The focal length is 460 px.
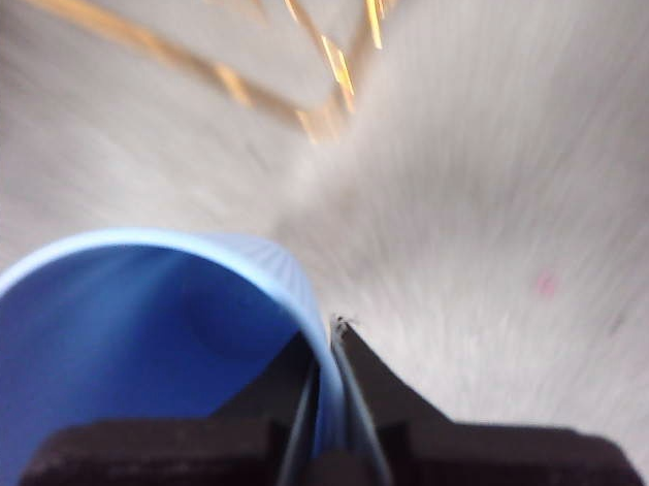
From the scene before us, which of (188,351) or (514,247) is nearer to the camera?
(188,351)

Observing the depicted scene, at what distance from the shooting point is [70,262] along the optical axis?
13.1 centimetres

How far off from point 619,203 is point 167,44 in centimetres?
24.7

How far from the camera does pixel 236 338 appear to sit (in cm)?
20.4

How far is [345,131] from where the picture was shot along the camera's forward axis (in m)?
0.244

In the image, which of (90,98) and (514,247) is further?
(90,98)

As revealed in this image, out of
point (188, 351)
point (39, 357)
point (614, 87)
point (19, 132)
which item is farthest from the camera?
point (19, 132)

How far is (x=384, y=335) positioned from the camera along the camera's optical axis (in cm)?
24.7

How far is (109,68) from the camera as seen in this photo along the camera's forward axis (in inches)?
10.32

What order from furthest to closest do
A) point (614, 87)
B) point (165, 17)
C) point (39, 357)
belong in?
point (165, 17) → point (614, 87) → point (39, 357)

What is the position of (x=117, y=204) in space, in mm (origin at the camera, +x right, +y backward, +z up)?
(-118, -268, 22)

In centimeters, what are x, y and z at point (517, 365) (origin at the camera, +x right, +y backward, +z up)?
(9.8, -23.7, -6.3)

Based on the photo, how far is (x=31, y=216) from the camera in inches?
10.92

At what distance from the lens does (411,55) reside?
0.773 feet

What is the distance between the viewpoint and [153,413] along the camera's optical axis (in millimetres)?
160

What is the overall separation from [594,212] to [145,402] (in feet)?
0.709

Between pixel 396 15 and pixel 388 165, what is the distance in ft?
0.244

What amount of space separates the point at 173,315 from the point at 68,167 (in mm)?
137

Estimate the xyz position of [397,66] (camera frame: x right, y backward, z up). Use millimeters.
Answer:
(37, -237, 90)

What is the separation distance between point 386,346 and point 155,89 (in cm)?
18.9

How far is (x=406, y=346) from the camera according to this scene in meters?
0.246

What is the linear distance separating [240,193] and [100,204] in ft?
0.275

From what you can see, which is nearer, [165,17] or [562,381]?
[562,381]
